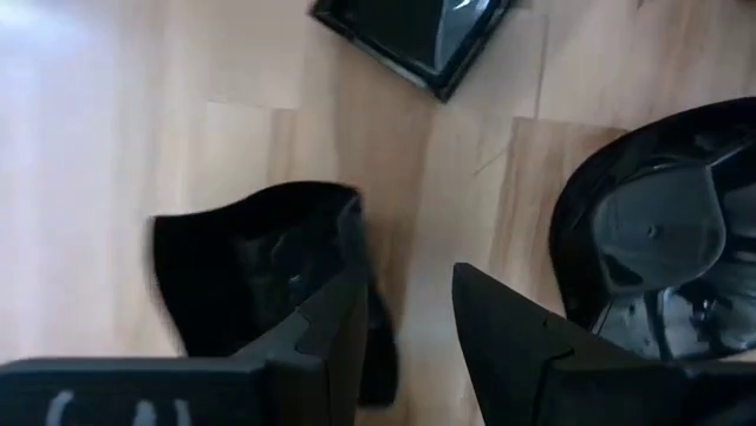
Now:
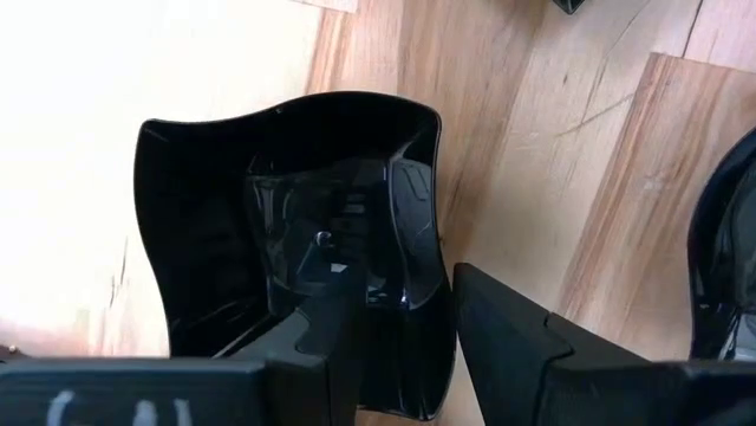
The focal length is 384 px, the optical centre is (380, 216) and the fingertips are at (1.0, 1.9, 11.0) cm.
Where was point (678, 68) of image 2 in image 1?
[534, 125]
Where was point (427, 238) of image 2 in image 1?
[368, 273]
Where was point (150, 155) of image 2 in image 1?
[160, 241]
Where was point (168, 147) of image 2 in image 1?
[172, 233]
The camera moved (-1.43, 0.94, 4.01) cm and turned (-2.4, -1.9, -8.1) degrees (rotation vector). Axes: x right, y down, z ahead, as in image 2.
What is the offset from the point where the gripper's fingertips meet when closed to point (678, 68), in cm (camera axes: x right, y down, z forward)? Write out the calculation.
In image 1: (534, 125)
Lens distortion: small
Without the rotation = (534, 125) rotated by (2.4, 1.9, 8.1) degrees = (563, 131)
Disparity in x = 563 - 678 = -115 px
Pixels from centre = 563 - 380 = 183 px
Depth = (focal length · move right - pixels from centre · move ahead) / disparity = (384 · (-1.43) - 183 · 4.01) / (-115) = (-549.12 - 733.83) / (-115) = -1282.95 / (-115) = 11.2 cm
Right of the camera = (x - centre x) · depth / focal length = (678 - 380) · 11.2 / 384 = 8.7 cm
Down from the camera = (y - centre y) · depth / focal length = (68 - 216) · 11.2 / 384 = -4.3 cm
Offset = (right, down, depth) - fingertips = (8.7, -4.3, 11.2) - (1.0, 1.9, 11.0) = (7.7, -6.2, 0.2) cm
Would the fingertips close on that exact spot? no
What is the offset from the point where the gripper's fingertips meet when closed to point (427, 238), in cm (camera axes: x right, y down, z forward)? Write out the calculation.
In image 1: (368, 273)
Lens distortion: small
Without the rotation = (368, 273) rotated by (2.4, 1.9, 8.1) degrees = (374, 255)
Disparity in x = 374 - 427 = -53 px
Pixels from centre = 374 - 380 = -6 px
Depth = (focal length · move right - pixels from centre · move ahead) / disparity = (384 · (-1.43) - (-6) · 4.01) / (-53) = (-549.12 - (-24.06)) / (-53) = -525.06 / (-53) = 9.9 cm
Right of the camera = (x - centre x) · depth / focal length = (427 - 380) · 9.9 / 384 = 1.2 cm
Down from the camera = (y - centre y) · depth / focal length = (238 - 216) · 9.9 / 384 = 0.6 cm
Offset = (right, down, depth) - fingertips = (1.2, 0.6, 9.9) - (1.0, 1.9, 11.0) = (0.2, -1.3, -1.1) cm
Would the fingertips close on that exact spot? maybe
